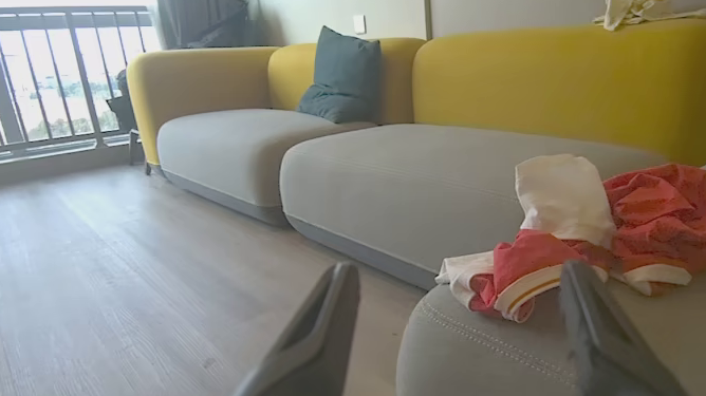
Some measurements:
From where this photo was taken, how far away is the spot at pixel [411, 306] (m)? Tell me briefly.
Somewhere near 1.23 meters.
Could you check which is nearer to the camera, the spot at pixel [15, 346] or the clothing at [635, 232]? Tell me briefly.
That's the clothing at [635, 232].
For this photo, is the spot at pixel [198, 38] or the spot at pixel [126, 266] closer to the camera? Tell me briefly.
The spot at pixel [126, 266] is the nearer one.
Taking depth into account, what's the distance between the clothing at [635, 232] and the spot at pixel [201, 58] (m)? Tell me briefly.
It's about 2.34 meters.
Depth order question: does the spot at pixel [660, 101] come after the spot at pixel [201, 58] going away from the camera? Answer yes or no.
no
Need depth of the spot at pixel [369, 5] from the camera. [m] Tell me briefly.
The spot at pixel [369, 5] sits about 2.24 meters away.
